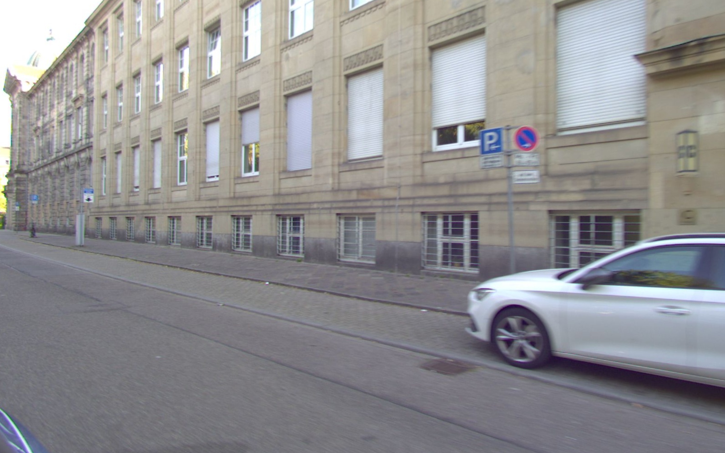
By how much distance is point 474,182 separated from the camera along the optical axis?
10273mm

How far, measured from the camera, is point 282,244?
1636 cm

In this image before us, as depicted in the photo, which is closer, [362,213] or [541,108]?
[541,108]

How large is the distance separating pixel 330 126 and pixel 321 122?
0.48m

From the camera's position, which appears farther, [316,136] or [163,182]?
[163,182]

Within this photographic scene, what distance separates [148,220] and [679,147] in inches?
992

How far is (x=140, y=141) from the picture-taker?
2635cm

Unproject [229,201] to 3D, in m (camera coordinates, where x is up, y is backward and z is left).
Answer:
(0.98, -18.50, 5.32)

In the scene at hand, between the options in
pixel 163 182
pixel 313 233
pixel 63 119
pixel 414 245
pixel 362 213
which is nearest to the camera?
pixel 414 245

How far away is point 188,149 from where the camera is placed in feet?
70.7

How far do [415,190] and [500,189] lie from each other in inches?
94.0

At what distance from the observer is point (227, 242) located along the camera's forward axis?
1859 cm

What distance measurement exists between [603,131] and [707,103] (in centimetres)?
166

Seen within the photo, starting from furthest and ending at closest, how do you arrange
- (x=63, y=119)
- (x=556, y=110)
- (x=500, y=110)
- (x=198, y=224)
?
(x=63, y=119) → (x=198, y=224) → (x=500, y=110) → (x=556, y=110)

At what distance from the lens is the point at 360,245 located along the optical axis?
13103mm

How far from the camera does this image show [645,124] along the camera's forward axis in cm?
805

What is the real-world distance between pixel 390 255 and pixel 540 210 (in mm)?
4236

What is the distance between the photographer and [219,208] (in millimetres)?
19159

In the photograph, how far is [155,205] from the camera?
81.4 ft

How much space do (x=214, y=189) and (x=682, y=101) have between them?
56.7 feet

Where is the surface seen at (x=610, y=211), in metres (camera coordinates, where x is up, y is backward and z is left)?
(0.27, -8.27, -4.62)

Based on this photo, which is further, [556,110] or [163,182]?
[163,182]

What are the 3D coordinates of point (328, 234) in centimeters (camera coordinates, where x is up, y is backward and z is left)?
(-23, -1389, 104)
